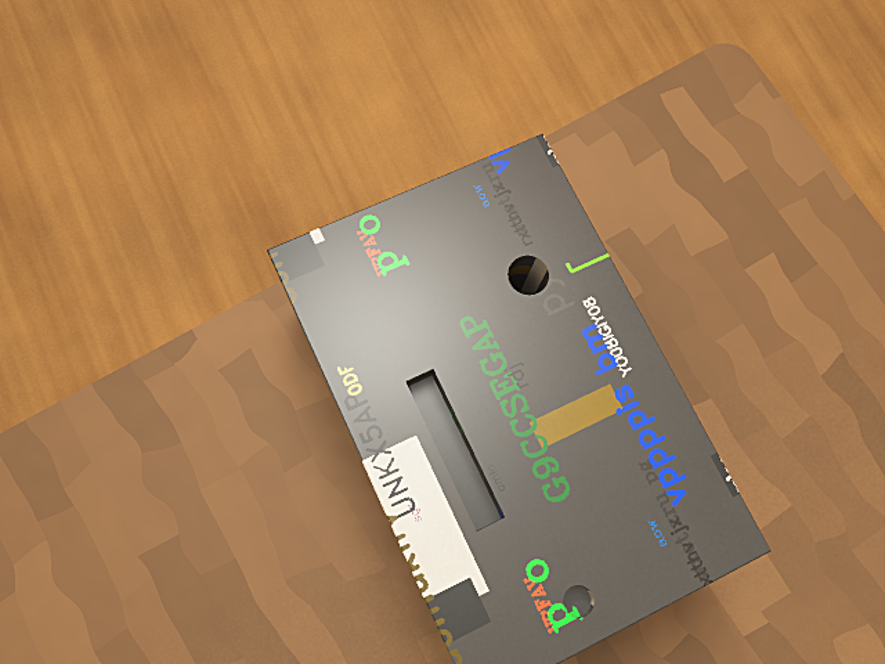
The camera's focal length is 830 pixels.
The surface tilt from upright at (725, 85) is 90 degrees.
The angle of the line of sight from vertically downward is 14 degrees.
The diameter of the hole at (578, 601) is 0.9 centimetres.
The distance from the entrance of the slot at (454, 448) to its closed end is 1.1 centimetres.
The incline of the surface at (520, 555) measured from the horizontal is 0 degrees.
